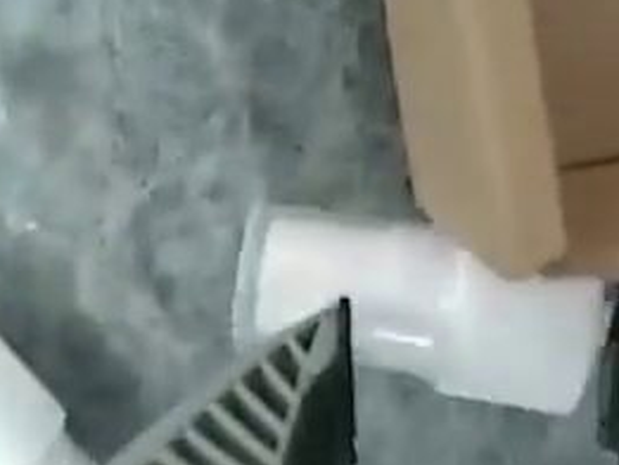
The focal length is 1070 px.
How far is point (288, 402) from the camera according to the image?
0.11 meters

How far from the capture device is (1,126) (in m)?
0.13

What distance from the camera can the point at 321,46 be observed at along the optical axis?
0.437ft

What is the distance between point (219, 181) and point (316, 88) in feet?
0.05

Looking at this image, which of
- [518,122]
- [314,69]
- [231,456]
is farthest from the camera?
[314,69]

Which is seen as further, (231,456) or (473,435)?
(473,435)

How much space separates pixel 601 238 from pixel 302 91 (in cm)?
5.2

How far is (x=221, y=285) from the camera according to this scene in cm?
13.5

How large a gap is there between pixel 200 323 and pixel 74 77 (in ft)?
0.11

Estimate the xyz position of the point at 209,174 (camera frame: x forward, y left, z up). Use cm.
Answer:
(13.4, 1.2, 0.7)

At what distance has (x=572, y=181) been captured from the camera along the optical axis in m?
0.13

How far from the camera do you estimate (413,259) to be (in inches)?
4.90

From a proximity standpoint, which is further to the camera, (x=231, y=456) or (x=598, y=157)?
(x=598, y=157)

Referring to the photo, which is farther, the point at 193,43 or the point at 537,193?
the point at 193,43

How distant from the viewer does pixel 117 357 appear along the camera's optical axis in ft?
0.45

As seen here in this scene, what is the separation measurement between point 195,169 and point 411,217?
0.03m

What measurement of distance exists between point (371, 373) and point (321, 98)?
0.04 metres

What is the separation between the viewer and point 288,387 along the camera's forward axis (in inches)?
4.40

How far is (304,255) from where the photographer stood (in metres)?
0.13

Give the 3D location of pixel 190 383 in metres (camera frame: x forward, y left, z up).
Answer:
(0.136, 0.014, -0.019)

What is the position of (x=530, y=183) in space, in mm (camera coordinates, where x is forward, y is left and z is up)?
(81, -17, 4)

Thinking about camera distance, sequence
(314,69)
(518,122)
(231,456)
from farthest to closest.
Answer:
(314,69) → (231,456) → (518,122)
